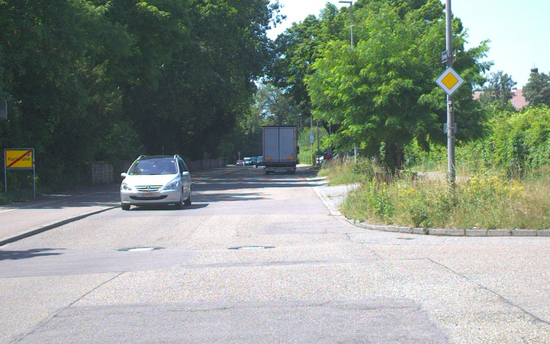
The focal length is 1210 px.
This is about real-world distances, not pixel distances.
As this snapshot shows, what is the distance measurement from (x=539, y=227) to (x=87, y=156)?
40845mm

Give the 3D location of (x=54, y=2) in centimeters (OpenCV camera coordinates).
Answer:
(-783, -597, 4319)

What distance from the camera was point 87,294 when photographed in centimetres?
1312

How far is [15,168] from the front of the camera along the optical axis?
44111 mm

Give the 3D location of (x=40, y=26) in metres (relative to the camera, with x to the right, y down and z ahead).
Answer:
(-8.04, -4.97, 41.69)

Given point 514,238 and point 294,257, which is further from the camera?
point 514,238

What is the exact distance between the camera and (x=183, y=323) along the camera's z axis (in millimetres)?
10559

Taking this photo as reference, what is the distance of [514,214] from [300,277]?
25.7ft

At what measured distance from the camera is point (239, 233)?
24.2 m

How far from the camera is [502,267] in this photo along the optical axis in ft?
48.1

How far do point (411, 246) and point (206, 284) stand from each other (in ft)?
20.5

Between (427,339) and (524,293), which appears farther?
(524,293)

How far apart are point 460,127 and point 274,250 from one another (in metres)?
23.6

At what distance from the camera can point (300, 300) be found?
11.8 m

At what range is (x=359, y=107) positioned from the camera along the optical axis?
136 feet

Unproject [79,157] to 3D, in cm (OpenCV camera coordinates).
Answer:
(-935, -71, 5826)

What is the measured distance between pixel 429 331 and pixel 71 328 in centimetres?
306

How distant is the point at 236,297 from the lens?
12302 mm

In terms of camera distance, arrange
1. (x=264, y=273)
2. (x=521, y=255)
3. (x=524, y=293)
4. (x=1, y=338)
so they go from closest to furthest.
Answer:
(x=1, y=338) < (x=524, y=293) < (x=264, y=273) < (x=521, y=255)

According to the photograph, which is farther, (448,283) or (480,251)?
(480,251)

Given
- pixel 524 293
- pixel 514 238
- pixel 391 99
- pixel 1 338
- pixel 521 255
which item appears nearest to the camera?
pixel 1 338

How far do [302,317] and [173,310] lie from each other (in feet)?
4.53

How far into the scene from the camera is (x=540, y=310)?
10802 millimetres
